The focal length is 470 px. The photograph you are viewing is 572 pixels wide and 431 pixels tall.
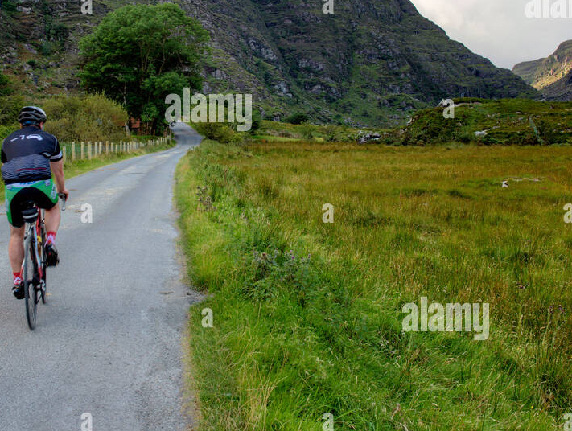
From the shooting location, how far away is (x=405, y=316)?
646 centimetres

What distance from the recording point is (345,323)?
5696 millimetres

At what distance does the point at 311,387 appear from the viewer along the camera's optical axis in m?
4.16

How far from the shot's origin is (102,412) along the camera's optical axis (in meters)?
3.56

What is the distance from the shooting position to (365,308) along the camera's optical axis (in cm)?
631

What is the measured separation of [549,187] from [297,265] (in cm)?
1550

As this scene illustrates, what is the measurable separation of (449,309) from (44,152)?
18.4 feet

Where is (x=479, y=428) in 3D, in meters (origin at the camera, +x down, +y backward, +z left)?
(1.59, -4.20, -1.42)

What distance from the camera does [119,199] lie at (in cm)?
1532

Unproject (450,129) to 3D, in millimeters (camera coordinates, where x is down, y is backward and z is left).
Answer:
(-9082, -50403, -16236)

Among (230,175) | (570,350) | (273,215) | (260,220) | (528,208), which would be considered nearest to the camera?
(570,350)

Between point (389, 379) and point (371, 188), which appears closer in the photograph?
point (389, 379)

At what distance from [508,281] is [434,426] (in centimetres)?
532

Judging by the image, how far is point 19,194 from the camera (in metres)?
5.10

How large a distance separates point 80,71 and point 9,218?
60107 millimetres

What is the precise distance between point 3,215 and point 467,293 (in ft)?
36.5

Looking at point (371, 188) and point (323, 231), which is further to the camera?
point (371, 188)

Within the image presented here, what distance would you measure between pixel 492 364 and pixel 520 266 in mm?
4628

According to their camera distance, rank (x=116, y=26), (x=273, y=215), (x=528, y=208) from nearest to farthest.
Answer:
1. (x=273, y=215)
2. (x=528, y=208)
3. (x=116, y=26)

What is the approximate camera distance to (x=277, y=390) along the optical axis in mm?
4063

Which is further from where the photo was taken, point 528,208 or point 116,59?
point 116,59

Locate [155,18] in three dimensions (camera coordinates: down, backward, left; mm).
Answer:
(-24761, -54647, 16283)

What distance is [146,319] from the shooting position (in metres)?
5.67
